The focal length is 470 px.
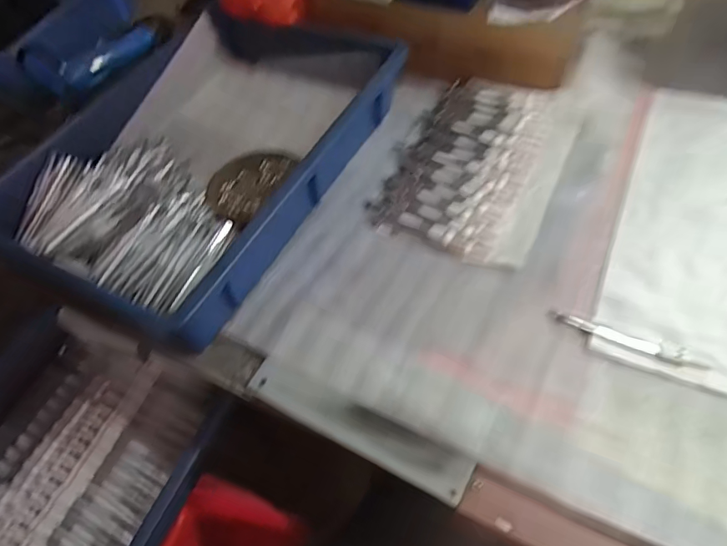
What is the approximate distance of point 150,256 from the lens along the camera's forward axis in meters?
0.46

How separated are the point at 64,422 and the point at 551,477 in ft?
1.65

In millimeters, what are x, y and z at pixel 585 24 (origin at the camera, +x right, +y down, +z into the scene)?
(278, -308, 620)

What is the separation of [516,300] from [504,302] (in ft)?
0.04

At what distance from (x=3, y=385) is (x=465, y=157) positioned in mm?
584

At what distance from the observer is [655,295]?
0.43 meters

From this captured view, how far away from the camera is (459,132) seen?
0.56 m

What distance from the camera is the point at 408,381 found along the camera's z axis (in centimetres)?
38.9

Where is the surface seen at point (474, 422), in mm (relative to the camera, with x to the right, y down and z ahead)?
(88, 118, 363)

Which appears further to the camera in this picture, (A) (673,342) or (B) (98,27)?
(B) (98,27)

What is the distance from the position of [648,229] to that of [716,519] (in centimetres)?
26.8

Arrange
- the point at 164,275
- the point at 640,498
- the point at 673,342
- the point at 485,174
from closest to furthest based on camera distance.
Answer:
the point at 640,498, the point at 673,342, the point at 164,275, the point at 485,174

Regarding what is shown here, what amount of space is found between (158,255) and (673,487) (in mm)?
474

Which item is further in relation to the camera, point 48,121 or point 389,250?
point 48,121

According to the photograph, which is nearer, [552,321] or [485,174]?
[552,321]

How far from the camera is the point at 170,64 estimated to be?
0.61 m

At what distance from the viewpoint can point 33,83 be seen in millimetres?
605

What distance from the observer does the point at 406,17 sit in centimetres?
58.4

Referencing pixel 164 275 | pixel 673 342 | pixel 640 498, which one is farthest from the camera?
pixel 164 275

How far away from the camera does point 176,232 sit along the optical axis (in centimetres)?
46.2

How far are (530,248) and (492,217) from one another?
5.0 cm

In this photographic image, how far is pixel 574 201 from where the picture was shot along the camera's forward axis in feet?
1.64

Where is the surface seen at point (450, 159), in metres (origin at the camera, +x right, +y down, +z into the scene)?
(0.097, -0.126, 0.539)
